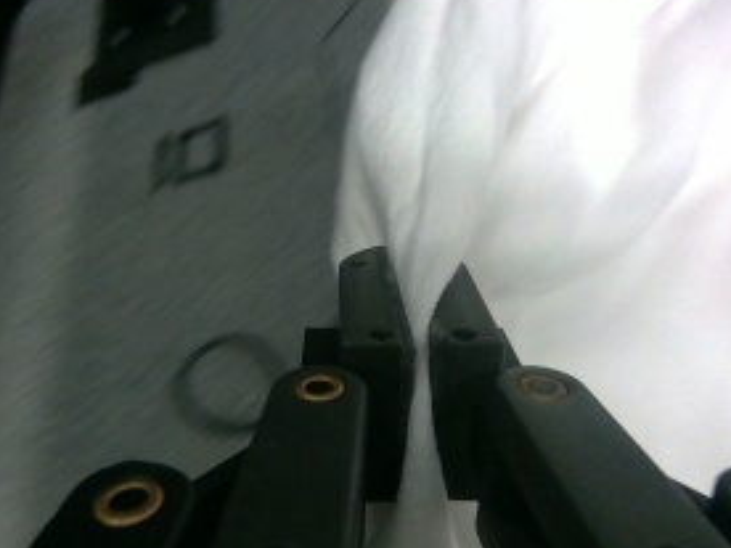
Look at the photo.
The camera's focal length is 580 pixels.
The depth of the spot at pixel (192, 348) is 31.4 in.
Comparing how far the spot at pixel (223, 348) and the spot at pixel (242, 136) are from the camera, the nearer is the spot at pixel (223, 348).
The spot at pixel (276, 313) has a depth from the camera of 31.0 in.
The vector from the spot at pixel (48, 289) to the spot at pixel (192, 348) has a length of 12.2 in.
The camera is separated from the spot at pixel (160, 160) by 38.5 in.
